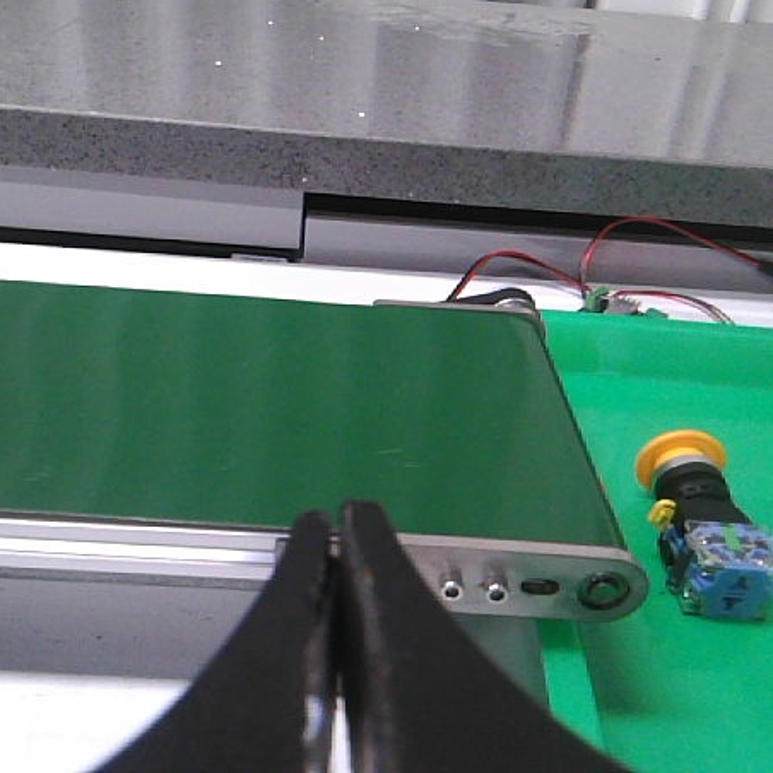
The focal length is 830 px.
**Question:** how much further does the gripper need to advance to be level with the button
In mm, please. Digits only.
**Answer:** 175

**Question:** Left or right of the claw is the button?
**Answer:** right

